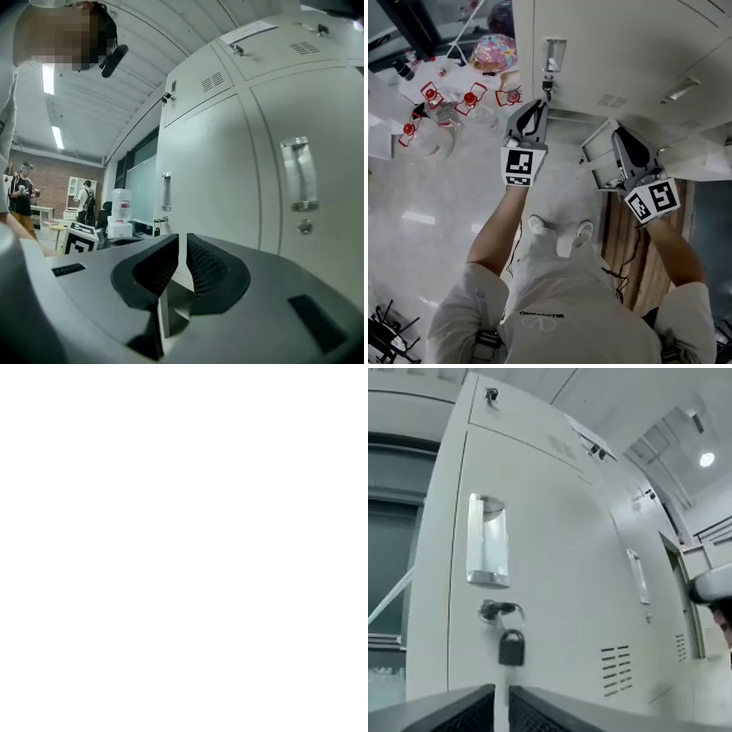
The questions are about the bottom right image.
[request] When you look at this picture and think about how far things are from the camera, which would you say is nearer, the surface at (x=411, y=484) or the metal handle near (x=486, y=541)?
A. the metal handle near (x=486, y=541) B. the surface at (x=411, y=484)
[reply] A
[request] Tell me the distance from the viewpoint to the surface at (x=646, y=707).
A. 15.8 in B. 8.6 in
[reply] B
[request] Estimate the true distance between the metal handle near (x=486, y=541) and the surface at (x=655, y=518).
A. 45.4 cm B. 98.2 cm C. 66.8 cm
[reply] C
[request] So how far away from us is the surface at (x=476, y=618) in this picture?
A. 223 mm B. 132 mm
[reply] B
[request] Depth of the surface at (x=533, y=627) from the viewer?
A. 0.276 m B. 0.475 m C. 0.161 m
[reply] C
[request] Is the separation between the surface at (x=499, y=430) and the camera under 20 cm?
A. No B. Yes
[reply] A
